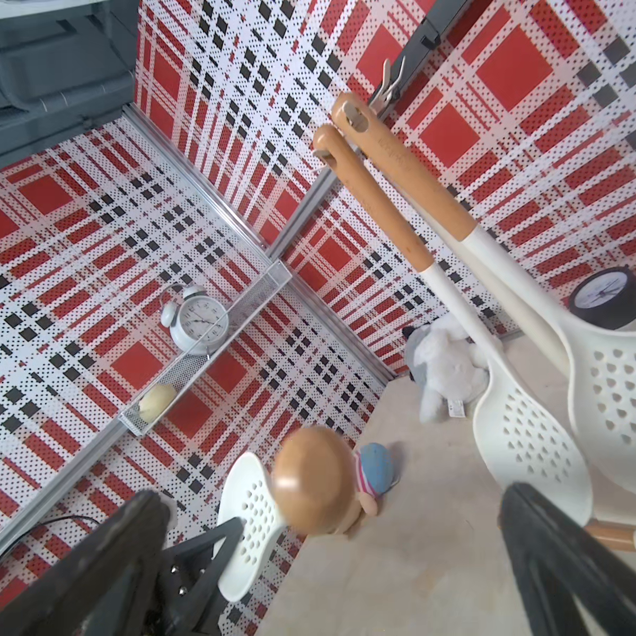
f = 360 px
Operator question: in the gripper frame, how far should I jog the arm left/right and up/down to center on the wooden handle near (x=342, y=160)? Right by 0.7 centimeters; up by 6.5 centimeters
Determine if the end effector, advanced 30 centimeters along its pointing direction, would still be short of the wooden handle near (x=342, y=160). No
